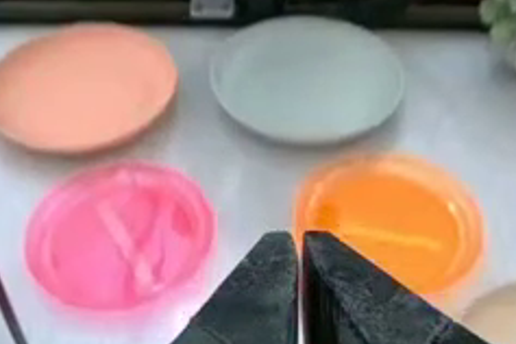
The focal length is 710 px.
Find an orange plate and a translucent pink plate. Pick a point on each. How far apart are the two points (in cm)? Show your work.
Orange plate: at (382, 201), depth ≈ 62.3 cm
Translucent pink plate: at (120, 227), depth ≈ 60.6 cm
Offset across the image ≈ 22.8 cm
Depth offset = 62.3 − 60.6 = 1.7 cm
Straight-line distance = √(offset across the image² + depth offset²) = √(22.8² + 1.7²) = 22.9 cm
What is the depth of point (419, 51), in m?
0.789
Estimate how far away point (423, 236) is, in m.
0.594
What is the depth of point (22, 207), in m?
0.626
